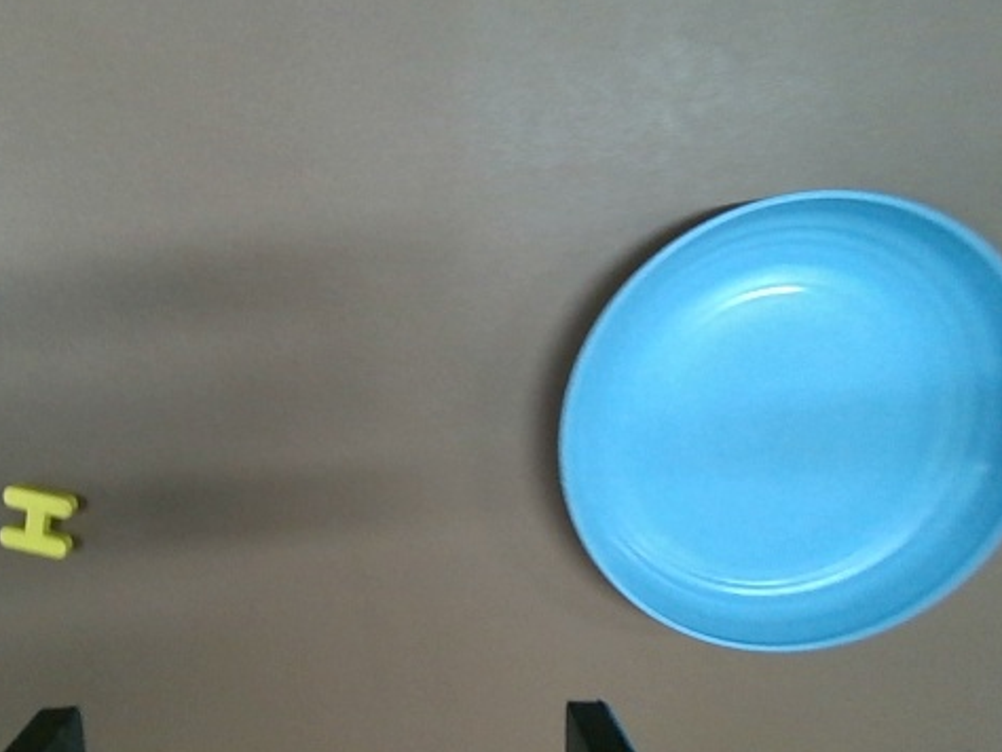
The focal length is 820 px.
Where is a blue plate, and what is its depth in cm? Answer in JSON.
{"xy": [806, 423], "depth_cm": 35.5}
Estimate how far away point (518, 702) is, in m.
0.399
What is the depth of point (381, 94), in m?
0.331
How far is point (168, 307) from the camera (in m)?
0.356
